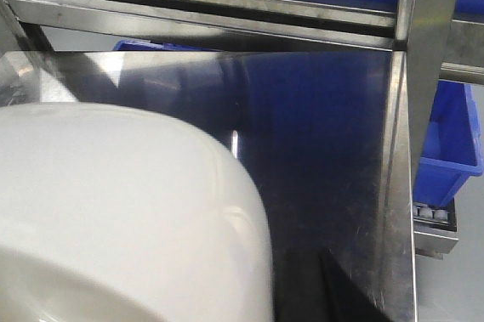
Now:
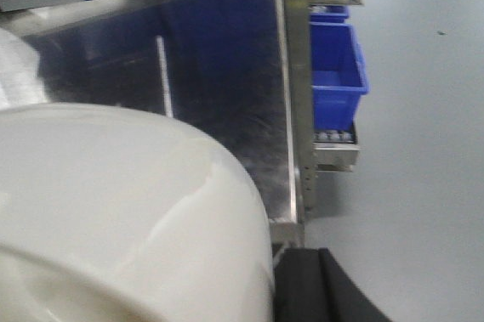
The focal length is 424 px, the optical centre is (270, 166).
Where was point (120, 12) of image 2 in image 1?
[183, 75]
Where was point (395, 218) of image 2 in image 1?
out of view
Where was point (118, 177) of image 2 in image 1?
moved
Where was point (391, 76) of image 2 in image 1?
out of view
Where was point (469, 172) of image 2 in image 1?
out of view
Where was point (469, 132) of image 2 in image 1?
out of view
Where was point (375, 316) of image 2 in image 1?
on the gripper
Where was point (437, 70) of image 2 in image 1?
out of view
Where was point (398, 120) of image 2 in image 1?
out of view
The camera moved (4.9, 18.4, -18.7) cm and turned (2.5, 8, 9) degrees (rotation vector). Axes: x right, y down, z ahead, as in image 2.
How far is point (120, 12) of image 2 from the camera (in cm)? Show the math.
Same point in image 1: (183, 75)
Lens distortion: small
Corrected for the turn = (183, 75) rotated by (-2.5, -8, -9) degrees = (108, 111)
Shift in y = 111 − 12 = 99 px
Pixels from centre = 111 − 166 = -55 px
Depth = (focal length × move down − pixels from centre × move ahead) / shift = (424 × 18.4 − (-55) × (-18.7)) / 99 = (7801.6 − 1028.5) / 99 = 6773.1 / 99 = 68.4 cm
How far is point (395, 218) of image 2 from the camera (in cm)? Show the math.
Same point in image 1: out of view, so can't triangulate
Depth ≈ 124.7 cm
